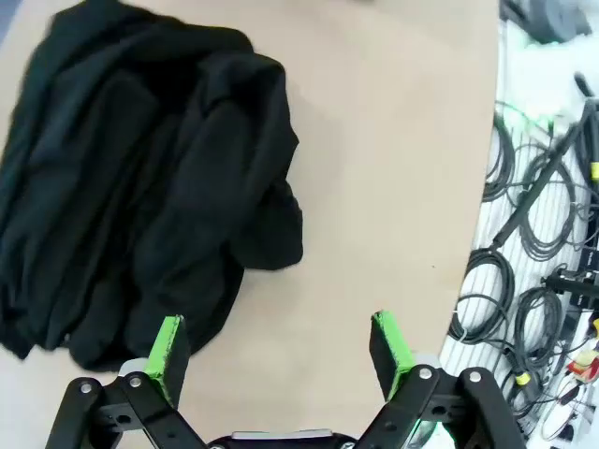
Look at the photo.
[request] what depth is pixel x=299, y=75 at
[reply] 31.0 cm.
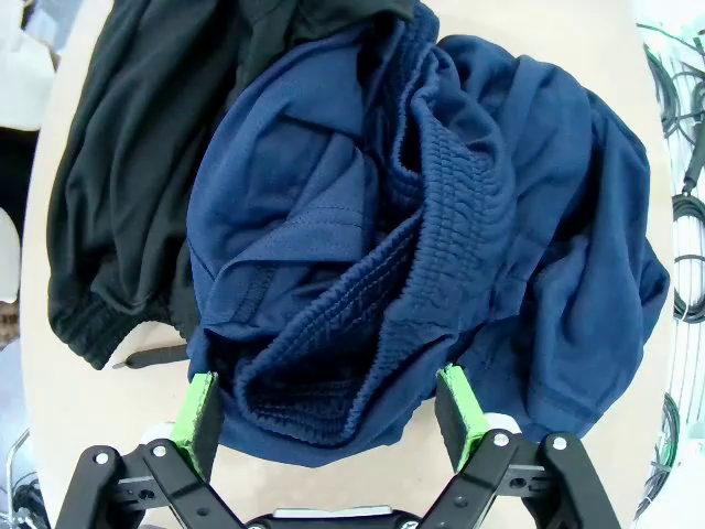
[request] what depth is pixel x=658, y=397 at
[reply] 27.9 cm.
